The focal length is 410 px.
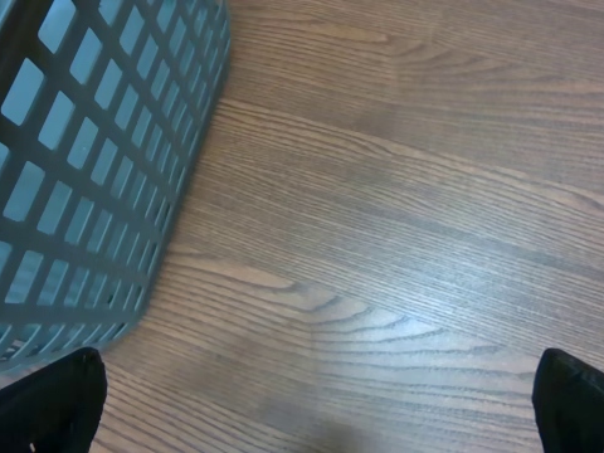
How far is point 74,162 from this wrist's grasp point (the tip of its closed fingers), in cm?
17.7

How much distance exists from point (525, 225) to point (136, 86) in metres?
0.336

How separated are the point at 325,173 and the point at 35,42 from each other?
0.881 ft

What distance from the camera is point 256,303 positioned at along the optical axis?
36.7 centimetres

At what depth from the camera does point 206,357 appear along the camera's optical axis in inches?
14.11

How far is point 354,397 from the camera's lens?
33.8 cm

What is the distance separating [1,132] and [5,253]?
5.7cm

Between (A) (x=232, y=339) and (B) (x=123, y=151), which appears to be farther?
(A) (x=232, y=339)

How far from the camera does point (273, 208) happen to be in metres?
0.391

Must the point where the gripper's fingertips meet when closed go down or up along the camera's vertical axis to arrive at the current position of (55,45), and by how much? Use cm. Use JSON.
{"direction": "up", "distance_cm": 11.1}

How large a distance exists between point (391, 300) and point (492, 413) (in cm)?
12.0

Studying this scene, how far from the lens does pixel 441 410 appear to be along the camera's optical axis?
12.94 inches

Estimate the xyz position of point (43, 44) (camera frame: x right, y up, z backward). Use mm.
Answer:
(-106, 74, -168)

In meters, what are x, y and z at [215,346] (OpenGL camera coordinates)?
(-0.075, -0.106, -0.360)

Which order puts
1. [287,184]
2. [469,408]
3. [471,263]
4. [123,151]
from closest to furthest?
[123,151]
[469,408]
[471,263]
[287,184]

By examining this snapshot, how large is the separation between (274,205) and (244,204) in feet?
0.096

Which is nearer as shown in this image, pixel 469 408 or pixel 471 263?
pixel 469 408

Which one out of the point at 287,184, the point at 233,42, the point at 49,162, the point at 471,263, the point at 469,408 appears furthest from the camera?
the point at 233,42

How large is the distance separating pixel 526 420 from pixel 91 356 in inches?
13.68

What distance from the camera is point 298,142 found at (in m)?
0.408

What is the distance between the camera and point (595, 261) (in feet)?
1.151

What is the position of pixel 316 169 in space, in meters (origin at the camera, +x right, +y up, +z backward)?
(0.014, 0.056, -0.398)

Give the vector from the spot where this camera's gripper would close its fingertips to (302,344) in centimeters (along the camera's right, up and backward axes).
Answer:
(-0.1, -6.8, -25.9)

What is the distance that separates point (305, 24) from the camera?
1.473 ft

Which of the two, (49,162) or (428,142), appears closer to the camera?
(49,162)

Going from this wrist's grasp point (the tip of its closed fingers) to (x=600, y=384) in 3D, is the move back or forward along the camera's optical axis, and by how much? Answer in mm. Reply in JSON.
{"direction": "back", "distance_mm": 23}

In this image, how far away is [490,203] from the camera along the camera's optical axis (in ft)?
1.226
